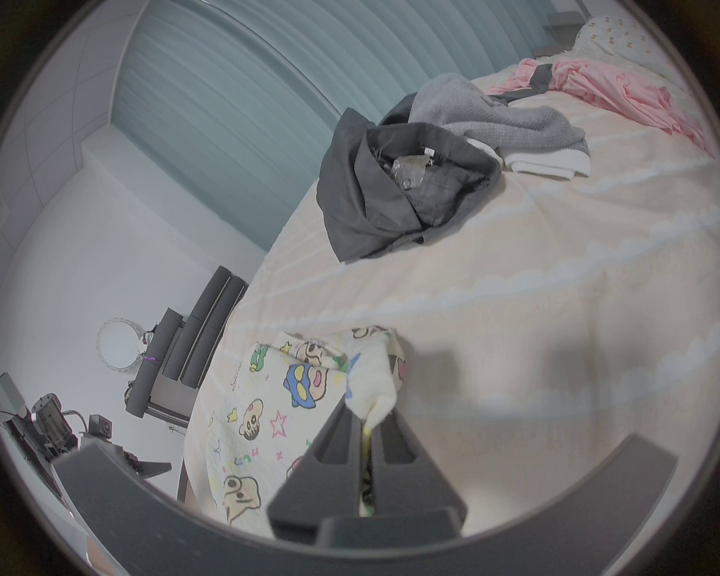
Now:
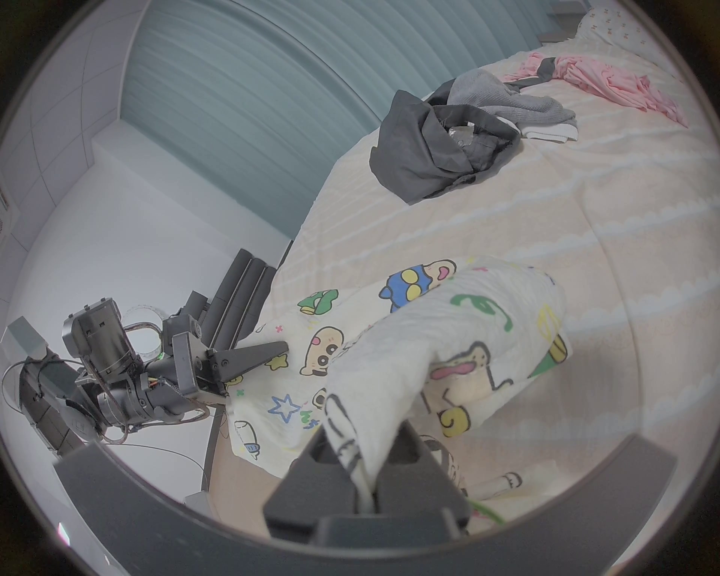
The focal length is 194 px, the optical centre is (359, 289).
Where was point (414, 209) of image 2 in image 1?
[348, 272]
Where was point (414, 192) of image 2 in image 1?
[350, 249]
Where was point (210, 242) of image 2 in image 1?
[189, 257]
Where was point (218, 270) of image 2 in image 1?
[195, 287]
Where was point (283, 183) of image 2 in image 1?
[264, 201]
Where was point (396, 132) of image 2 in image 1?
[333, 165]
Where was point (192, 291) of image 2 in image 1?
[168, 308]
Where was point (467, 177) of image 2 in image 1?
[411, 237]
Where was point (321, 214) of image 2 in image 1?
[281, 247]
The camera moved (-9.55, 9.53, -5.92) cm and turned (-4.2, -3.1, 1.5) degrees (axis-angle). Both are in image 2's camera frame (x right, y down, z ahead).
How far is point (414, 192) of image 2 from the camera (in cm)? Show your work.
Same point in image 1: (350, 249)
Lens distortion: too large to triangulate
Depth ~ 29.9 cm
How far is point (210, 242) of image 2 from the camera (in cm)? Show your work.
Same point in image 1: (189, 257)
Lens distortion: too large to triangulate
Depth ~ 169.6 cm
